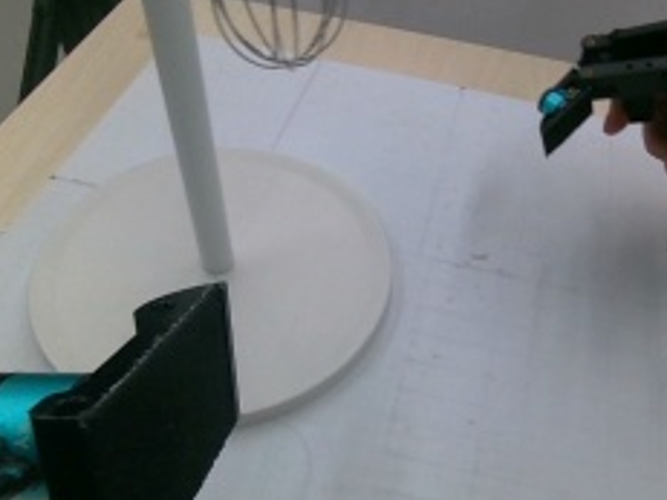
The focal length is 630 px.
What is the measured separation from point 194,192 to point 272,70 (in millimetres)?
232

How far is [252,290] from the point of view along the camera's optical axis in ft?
1.232

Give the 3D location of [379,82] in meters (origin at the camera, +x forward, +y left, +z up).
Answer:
(0.534, -0.040, 0.140)

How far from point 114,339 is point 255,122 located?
20.9cm

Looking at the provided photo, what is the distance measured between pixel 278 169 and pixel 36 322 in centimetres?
17.7

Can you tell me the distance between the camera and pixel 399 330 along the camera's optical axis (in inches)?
14.52

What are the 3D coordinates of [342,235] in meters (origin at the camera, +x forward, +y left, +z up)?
(0.406, -0.007, 0.009)

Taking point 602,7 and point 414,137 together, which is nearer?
point 414,137

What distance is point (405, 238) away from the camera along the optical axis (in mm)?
418

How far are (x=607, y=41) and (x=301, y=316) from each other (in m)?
0.241

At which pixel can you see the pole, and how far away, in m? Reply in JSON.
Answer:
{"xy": [183, 102], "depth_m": 0.301}

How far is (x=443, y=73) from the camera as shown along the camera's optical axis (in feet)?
1.865

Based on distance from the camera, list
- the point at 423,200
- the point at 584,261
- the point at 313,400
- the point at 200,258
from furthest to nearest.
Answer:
the point at 423,200 > the point at 584,261 > the point at 200,258 > the point at 313,400

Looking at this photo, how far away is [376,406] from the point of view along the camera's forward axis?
336 millimetres

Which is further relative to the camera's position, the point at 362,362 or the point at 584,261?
the point at 584,261

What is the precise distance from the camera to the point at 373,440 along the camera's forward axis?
1.059ft

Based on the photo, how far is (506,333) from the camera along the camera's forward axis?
36.7 centimetres

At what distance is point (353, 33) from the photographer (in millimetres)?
606
